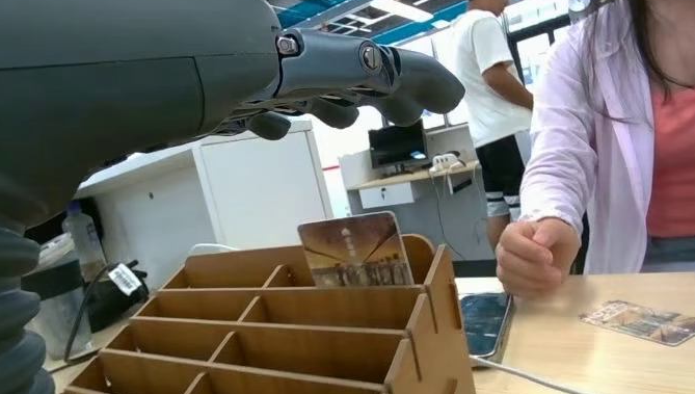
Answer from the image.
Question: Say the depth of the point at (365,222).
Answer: Approximately 20.7 cm.

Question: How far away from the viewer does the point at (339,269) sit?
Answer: 22.1 cm.

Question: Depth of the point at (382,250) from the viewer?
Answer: Approximately 20.7 cm.

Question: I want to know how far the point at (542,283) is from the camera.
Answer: The camera is 44.1 cm from the point at (542,283).

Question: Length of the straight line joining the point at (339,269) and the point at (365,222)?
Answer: Somewhere around 3.0 cm.

